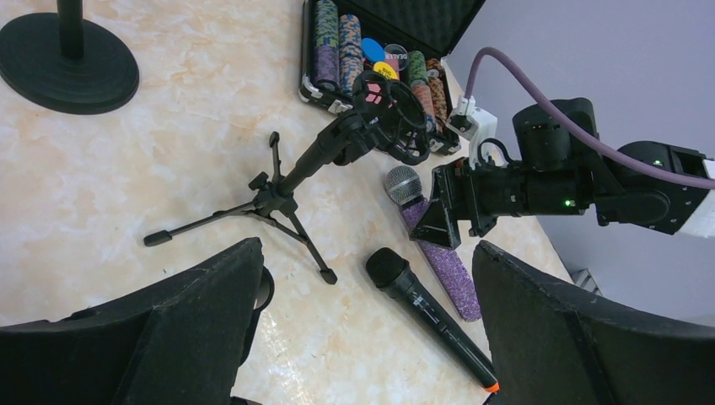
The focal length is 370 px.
- range to the clip tripod at pixel 353,134 from gripper tips: 137 mm.
- the purple microphone at pixel 403,185 lateral displacement relative to the gripper: 57 mm right.
- the purple microphone at pixel 403,185 camera distance: 529 mm.
- lateral gap from the gripper to the round stand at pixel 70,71: 276 mm left.
- gripper lateral delta to the black microphone at pixel 393,278: 35 mm right.
- fingertip approach offset of the round stand: 231 mm.
